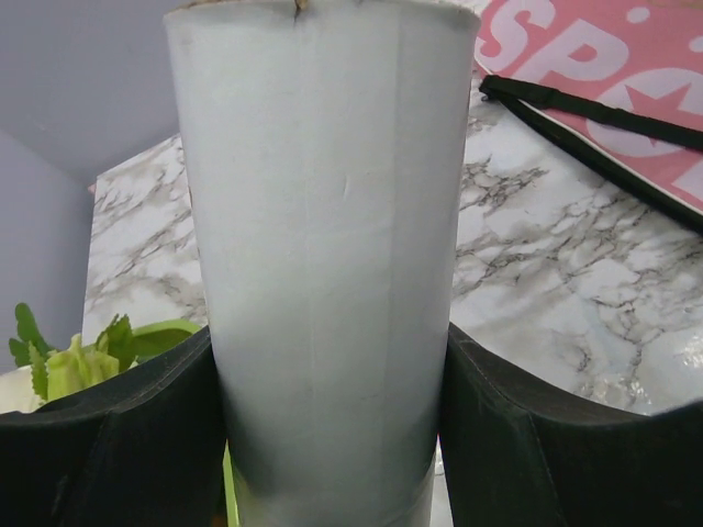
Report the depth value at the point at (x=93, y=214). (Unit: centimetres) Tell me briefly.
61.9 centimetres from the camera.

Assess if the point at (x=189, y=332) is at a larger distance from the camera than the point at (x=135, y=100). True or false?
False

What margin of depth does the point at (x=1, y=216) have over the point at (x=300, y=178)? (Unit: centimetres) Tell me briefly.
It's 44.5 centimetres deeper.

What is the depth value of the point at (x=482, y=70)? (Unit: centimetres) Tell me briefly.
46.6 centimetres, roughly.

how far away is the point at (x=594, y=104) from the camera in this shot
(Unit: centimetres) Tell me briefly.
It's about 38.3 centimetres away.

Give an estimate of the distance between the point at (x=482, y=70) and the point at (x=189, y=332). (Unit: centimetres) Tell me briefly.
Around 40.1 centimetres, point to point.

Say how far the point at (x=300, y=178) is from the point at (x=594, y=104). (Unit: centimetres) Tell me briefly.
Best guess: 40.5 centimetres.

